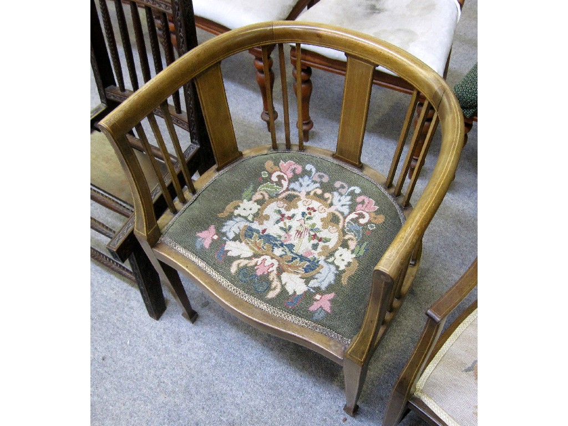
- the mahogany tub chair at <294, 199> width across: 0.66 meters
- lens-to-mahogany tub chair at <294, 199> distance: 1.41 meters
